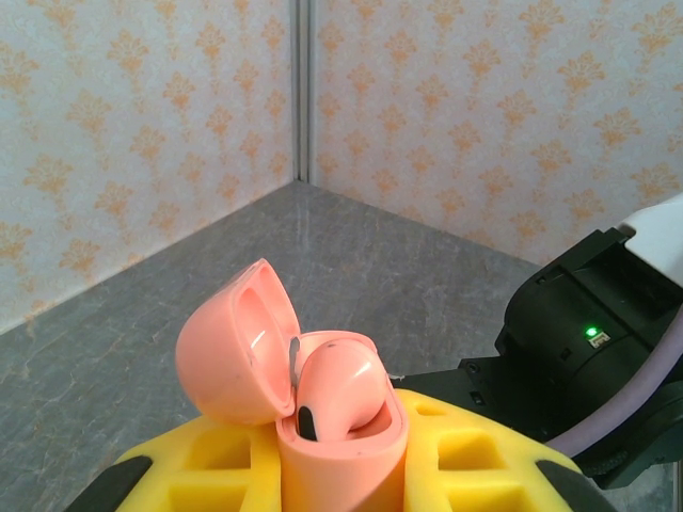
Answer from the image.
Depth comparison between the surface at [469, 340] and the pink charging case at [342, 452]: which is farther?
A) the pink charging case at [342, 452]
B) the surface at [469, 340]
B
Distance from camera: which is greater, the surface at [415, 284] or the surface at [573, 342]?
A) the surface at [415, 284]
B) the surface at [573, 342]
A
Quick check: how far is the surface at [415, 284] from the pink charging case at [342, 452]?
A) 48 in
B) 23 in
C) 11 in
B
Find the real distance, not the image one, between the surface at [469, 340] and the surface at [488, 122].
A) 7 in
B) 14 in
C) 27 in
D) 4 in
B
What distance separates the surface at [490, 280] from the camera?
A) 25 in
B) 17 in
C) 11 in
A
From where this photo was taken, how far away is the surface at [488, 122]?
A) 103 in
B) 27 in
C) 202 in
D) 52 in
B
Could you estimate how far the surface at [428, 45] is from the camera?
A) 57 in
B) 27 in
B
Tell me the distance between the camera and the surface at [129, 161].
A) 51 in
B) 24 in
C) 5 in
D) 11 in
B
